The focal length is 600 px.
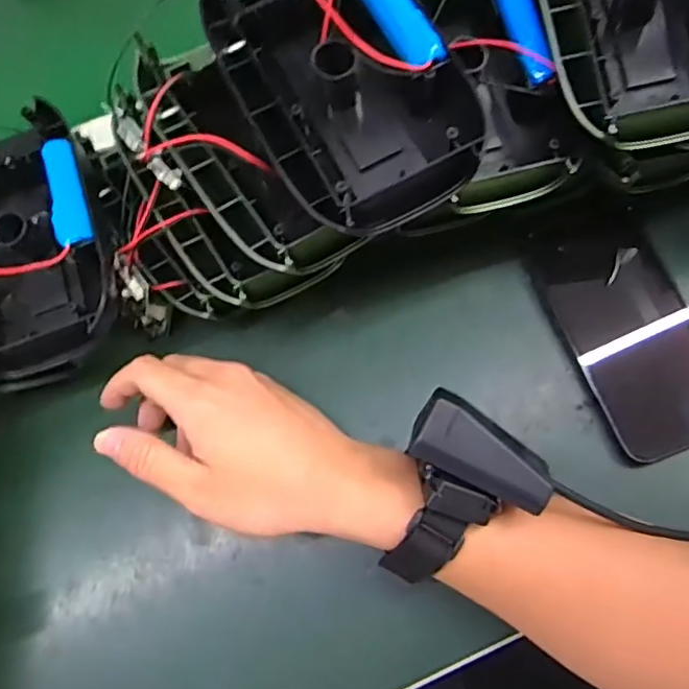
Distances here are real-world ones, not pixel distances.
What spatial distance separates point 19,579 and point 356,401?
23.3 cm

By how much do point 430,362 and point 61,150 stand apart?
0.252 m

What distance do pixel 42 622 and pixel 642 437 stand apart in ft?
1.230

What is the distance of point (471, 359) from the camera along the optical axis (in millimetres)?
374

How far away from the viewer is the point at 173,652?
0.354 meters

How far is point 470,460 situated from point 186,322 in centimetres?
22.0

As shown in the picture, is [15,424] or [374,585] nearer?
[374,585]

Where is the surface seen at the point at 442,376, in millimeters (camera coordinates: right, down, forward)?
(64, 20, 376)

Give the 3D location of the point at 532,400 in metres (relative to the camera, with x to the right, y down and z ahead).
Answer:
(0.121, 0.035, 0.367)

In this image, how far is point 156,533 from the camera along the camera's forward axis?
1.233 ft

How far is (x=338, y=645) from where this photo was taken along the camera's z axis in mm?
348

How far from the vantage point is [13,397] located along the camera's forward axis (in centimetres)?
40.6

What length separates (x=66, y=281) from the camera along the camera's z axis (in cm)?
37.7

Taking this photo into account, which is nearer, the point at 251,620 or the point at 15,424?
the point at 251,620

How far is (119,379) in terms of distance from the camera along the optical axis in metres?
0.343

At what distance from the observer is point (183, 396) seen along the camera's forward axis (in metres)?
0.315

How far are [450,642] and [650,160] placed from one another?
29.6 centimetres

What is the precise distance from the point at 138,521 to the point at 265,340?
0.445 ft

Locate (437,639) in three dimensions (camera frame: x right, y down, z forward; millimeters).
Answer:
(55, 167, 335)

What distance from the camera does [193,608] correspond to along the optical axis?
360 mm

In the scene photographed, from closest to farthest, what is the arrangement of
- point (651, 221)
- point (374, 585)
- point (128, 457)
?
point (128, 457)
point (374, 585)
point (651, 221)

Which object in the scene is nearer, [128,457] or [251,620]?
[128,457]

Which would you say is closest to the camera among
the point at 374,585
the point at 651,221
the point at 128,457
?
the point at 128,457
